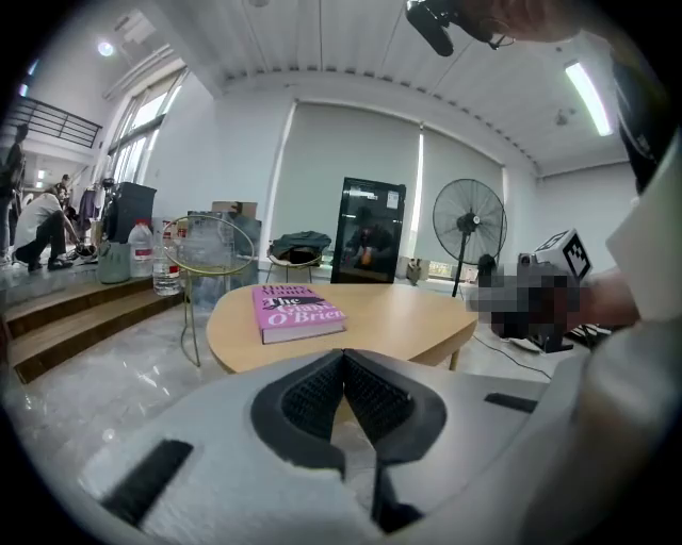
| fan (x, y) | 468,230 |
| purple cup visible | No. |
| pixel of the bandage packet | Can't see any bandage packet. |
